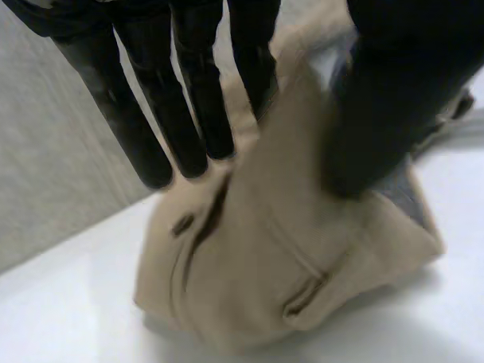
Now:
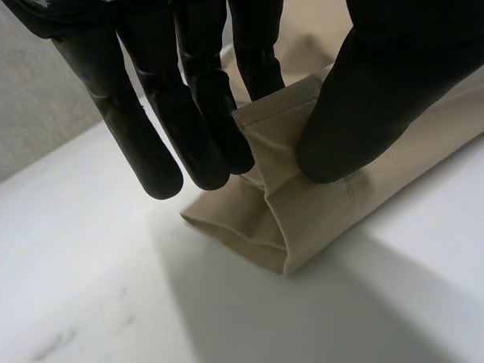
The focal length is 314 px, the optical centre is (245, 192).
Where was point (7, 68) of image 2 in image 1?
out of view
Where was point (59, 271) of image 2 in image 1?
out of view
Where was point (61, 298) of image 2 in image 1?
out of view
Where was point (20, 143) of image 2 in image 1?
out of view
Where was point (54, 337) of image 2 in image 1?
out of view
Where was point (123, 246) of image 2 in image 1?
out of view
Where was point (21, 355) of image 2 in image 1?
out of view
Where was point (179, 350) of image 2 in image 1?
out of view
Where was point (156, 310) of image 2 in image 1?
out of view
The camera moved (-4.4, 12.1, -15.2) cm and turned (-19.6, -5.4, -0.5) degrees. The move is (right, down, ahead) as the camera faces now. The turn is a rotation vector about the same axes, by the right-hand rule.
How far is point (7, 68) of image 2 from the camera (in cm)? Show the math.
In image 1: out of view, so can't triangulate
Depth by eye ≈ 56.1 cm
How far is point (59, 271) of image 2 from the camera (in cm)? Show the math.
In image 1: out of view, so can't triangulate
Depth by eye ≈ 23.1 cm
